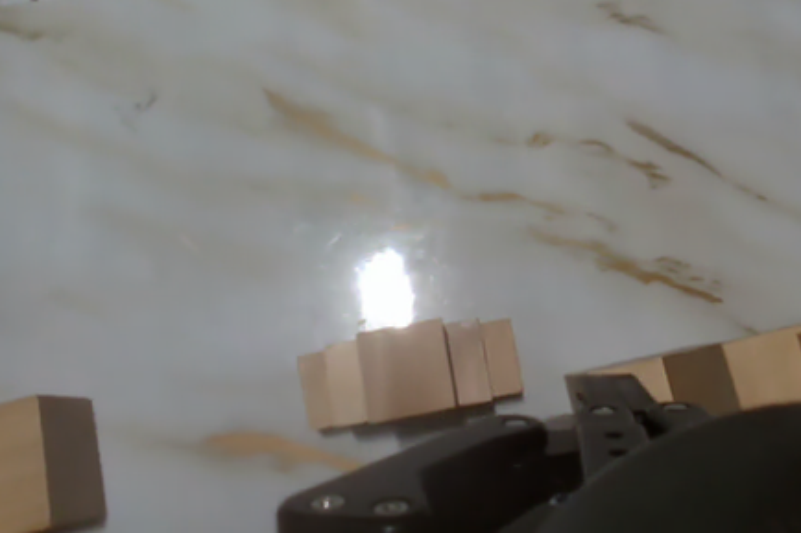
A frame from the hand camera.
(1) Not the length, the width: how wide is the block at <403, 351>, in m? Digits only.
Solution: 0.029
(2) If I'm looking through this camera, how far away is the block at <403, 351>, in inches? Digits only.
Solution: 10.9
